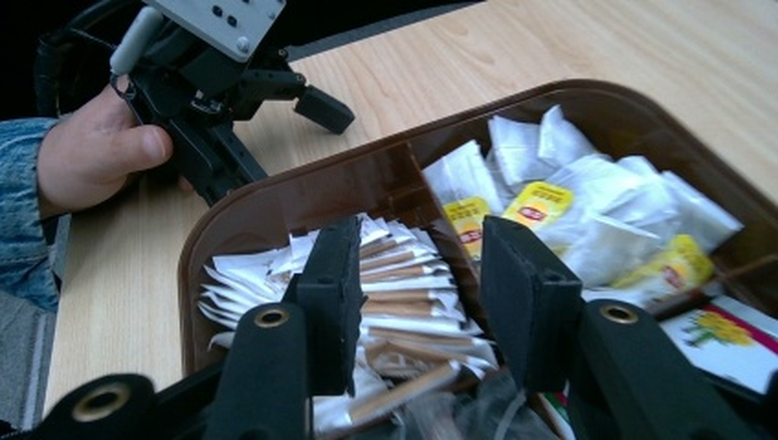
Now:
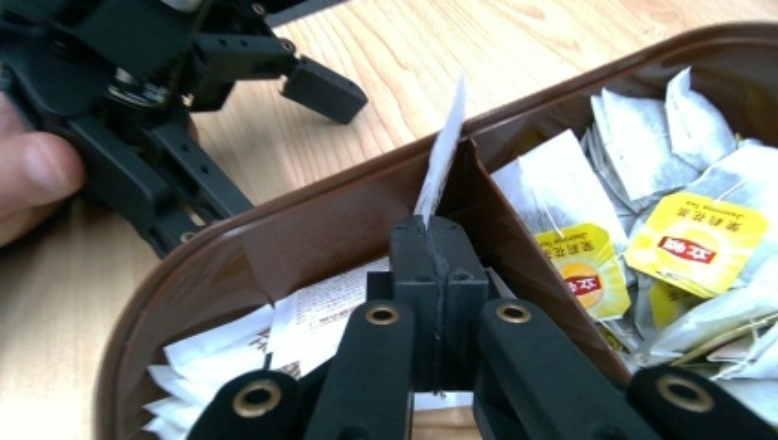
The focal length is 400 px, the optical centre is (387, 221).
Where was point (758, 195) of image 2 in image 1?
[577, 182]
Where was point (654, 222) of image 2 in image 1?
[519, 199]
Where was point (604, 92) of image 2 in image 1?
[496, 117]
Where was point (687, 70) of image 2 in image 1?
[557, 106]
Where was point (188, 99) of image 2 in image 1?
[232, 110]
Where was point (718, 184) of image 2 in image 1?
[560, 176]
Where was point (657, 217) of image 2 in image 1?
[522, 196]
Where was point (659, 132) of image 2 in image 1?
[532, 144]
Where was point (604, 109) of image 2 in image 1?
[496, 127]
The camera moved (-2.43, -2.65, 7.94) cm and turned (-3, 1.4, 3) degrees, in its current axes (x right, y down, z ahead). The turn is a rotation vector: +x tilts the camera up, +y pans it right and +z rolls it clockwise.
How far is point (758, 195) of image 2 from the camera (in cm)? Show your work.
Match in image 1: (577, 182)
Lens distortion: small
With the camera's turn undone = (577, 182) rotated by (3, -1.4, -3) degrees = (564, 152)
Parallax in x = 564 - 758 = -194 px
Pixels from centre = 564 - 387 = 177 px
Depth = (focal length * move right - pixels from centre * move ahead) / parallax = (400 * (-2.43) - 177 * 7.94) / (-194) = (-972 - 1405.38) / (-194) = -2377.38 / (-194) = 12.3 cm
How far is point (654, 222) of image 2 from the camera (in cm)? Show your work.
Match in image 1: (519, 199)
Lens distortion: small
With the camera's turn undone = (519, 199) rotated by (3, -1.4, -3) degrees = (507, 172)
Parallax in x = 507 - 654 = -147 px
Pixels from centre = 507 - 387 = 120 px
Depth = (focal length * move right - pixels from centre * move ahead) / parallax = (400 * (-2.43) - 120 * 7.94) / (-147) = (-972 - 952.8) / (-147) = -1924.8 / (-147) = 13.1 cm
